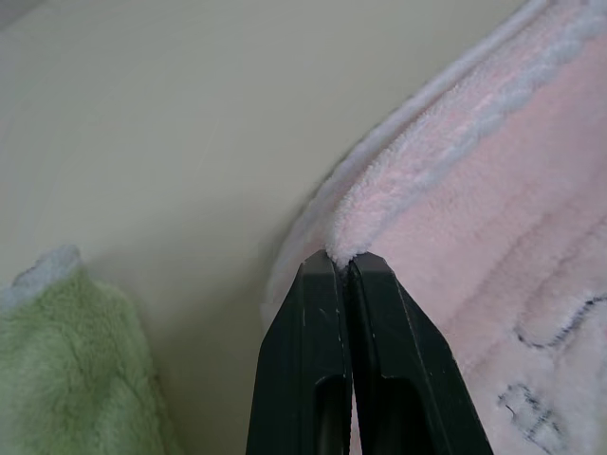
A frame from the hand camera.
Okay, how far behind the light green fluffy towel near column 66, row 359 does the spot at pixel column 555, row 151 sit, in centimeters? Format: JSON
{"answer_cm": 3.5}
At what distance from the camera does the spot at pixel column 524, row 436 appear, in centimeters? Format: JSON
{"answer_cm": 11.2}
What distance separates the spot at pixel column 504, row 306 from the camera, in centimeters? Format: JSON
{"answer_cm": 12.6}
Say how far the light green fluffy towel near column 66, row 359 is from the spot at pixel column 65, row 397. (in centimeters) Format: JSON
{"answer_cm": 1.0}
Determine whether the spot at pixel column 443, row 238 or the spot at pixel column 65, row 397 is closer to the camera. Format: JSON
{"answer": "spot at pixel column 65, row 397"}
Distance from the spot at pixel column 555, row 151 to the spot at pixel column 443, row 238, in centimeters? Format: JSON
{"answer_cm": 6.0}
